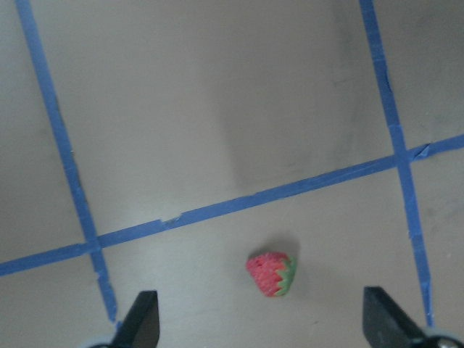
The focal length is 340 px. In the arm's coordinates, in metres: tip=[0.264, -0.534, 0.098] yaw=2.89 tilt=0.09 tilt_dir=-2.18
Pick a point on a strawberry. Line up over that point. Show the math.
Strawberry: at (271, 270)
Going straight down, the gripper lands at: (246, 247)
Offset right in the picture: about 0.015 m
Offset up in the picture: about -0.010 m
Picture right, in the arm's axes = (cos(yaw), sin(yaw)) = (cos(2.89), sin(2.89)) = (-0.969, 0.249)
Picture up, in the arm's axes = (-sin(yaw), cos(yaw)) = (-0.249, -0.969)
Move = offset right * picture right + offset up * picture up = 0.015 * (-0.969, 0.249) + (-0.010) * (-0.249, -0.969) = (-0.012, 0.013) m
New position = tip + move = (0.264, -0.534) + (-0.012, 0.013) = (0.252, -0.521) m
Length of the move = sqrt((-0.012)^2 + 0.013^2) = 0.018 m
Lined up already (within 0.02 m)? 0.018 < 0.02, so yes
